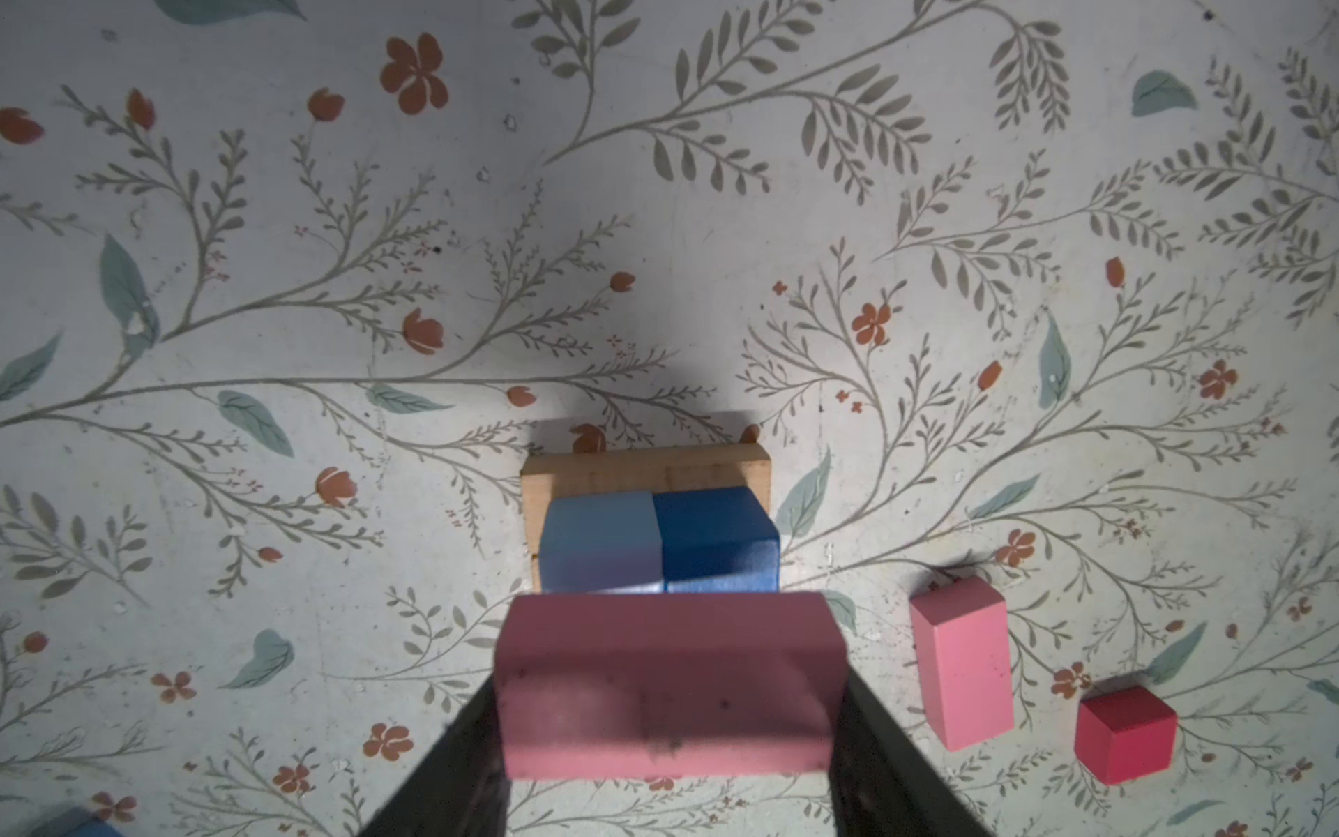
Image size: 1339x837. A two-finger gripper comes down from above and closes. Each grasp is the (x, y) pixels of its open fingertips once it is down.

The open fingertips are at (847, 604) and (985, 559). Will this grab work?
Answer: No

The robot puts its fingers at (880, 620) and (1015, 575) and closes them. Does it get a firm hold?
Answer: Yes

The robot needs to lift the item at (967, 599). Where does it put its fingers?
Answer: [[894, 678], [1013, 635]]

